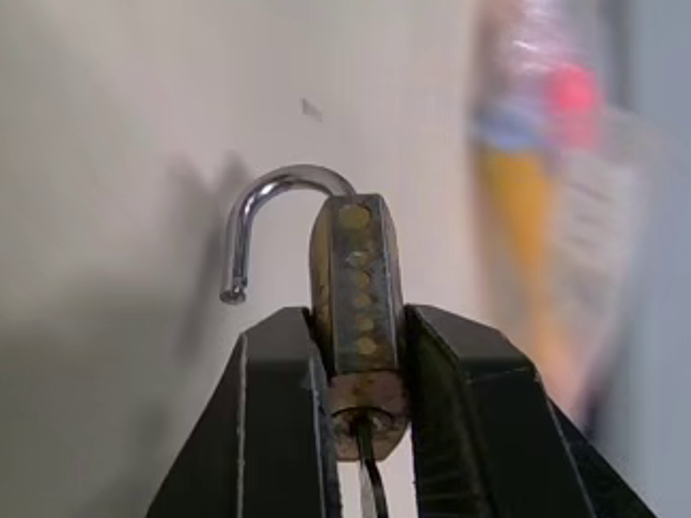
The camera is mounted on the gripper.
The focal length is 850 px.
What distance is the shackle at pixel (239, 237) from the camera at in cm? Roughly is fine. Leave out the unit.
12
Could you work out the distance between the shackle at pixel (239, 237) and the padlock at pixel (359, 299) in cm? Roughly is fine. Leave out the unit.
3
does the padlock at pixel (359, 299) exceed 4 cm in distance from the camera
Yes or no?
Yes
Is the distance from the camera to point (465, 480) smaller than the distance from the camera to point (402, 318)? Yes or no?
Yes
